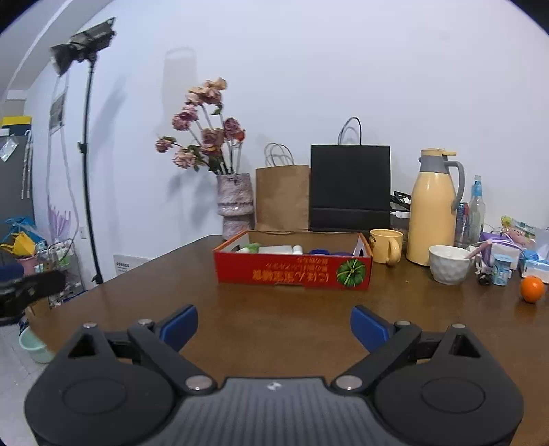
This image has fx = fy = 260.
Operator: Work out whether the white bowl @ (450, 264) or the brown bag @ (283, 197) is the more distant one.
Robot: the brown bag
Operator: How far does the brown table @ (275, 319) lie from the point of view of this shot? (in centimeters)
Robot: roughly 39.6 cm
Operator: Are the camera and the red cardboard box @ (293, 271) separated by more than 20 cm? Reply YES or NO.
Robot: YES
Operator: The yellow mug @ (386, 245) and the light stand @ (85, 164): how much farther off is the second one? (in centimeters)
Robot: roughly 18.0 cm
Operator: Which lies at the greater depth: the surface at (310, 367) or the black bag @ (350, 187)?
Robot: the black bag @ (350, 187)
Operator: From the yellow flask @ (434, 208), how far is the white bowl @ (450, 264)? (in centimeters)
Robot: roughly 17.3 cm
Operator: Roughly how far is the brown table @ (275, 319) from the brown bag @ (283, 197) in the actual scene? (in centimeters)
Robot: roughly 53.7 cm
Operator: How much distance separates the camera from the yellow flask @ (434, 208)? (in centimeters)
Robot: roughly 55.0 cm
